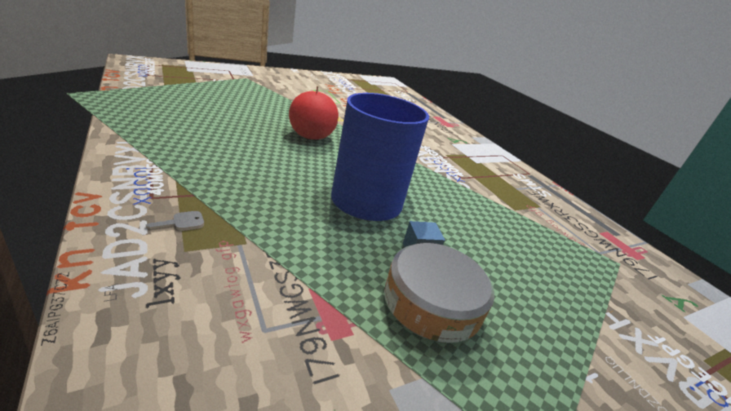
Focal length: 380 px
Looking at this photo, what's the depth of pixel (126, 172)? 39.9 centimetres.
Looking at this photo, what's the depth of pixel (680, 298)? 40.2 centimetres.
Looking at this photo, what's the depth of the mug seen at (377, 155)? 37.0 centimetres.
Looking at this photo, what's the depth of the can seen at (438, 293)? 28.4 centimetres.
